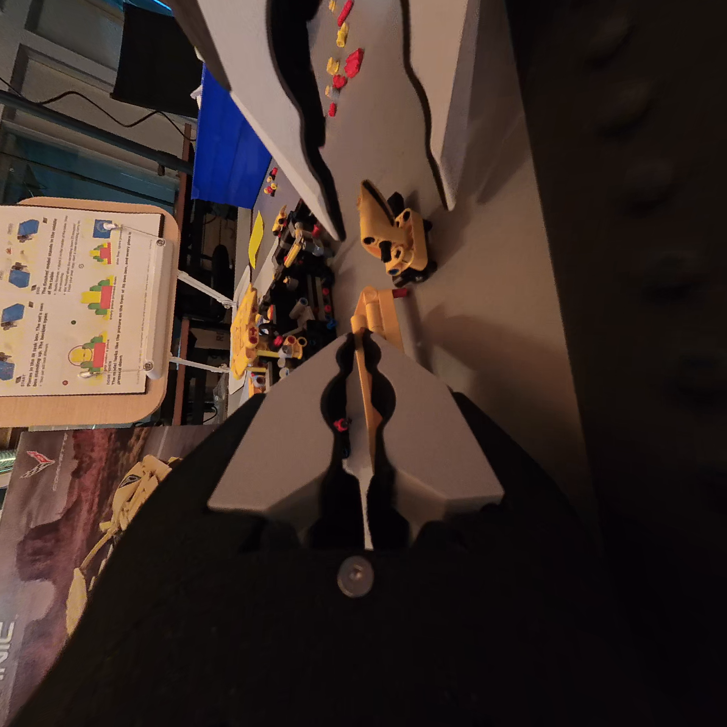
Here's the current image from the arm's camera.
For this image, determine the depth of the grey table at (492, 314). -> 12.4 cm.
Depth check: is point (507, 219) in front of the instruction stand at (86, 306) from the camera's point of view? Yes or no? -> Yes.
Is point (106, 406) nearer to the point the photo was taken from than point (93, 134)? Yes or no? -> Yes.
